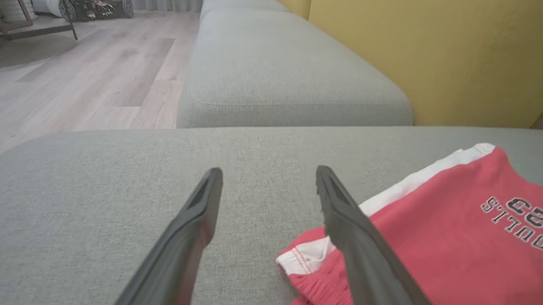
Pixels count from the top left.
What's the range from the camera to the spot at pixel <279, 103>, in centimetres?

50.2 centimetres

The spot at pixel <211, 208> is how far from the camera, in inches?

3.5 inches

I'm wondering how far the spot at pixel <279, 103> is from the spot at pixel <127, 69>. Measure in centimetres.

131.2 centimetres

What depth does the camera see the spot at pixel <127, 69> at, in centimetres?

140.3 centimetres

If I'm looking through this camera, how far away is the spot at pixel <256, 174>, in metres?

0.265 metres

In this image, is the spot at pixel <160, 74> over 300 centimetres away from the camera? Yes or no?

No

